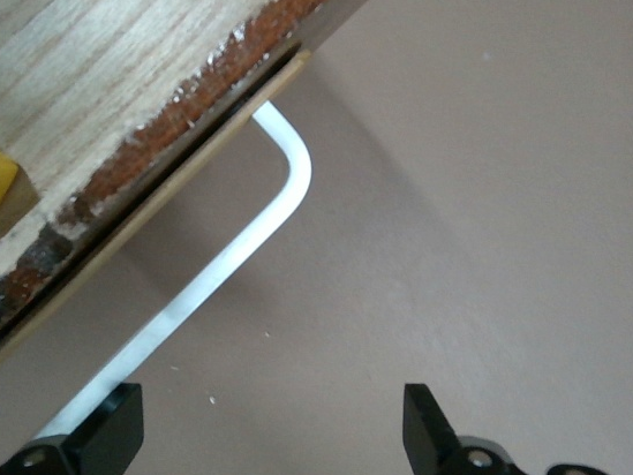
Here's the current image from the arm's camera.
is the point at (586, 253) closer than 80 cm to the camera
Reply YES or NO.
YES
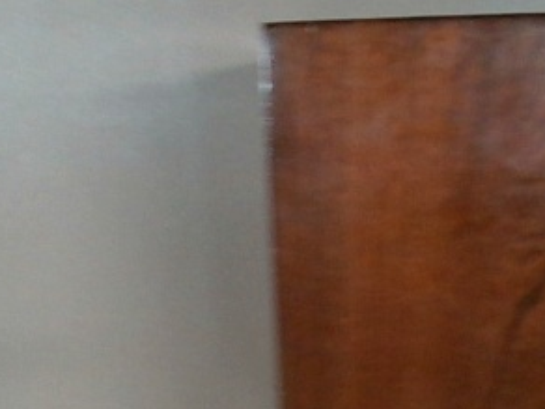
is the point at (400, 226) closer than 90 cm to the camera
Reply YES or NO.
YES
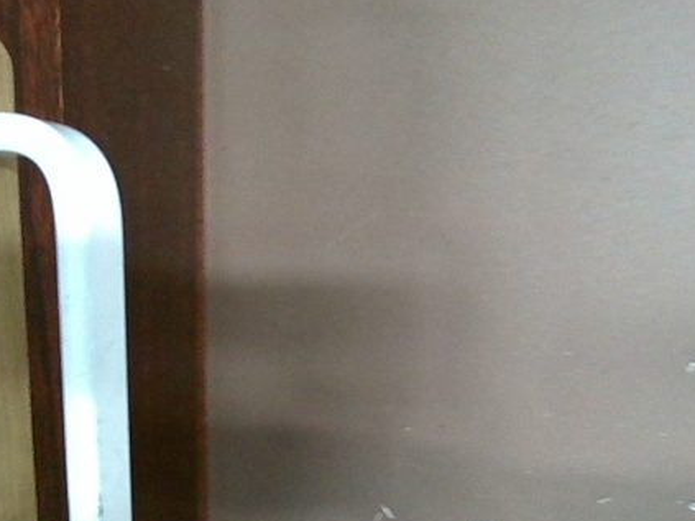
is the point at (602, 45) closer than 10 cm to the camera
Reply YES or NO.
NO
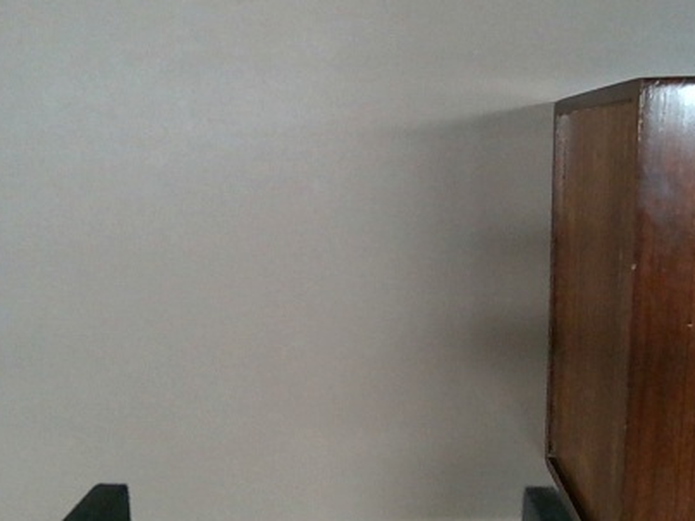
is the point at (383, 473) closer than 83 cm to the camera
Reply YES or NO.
YES
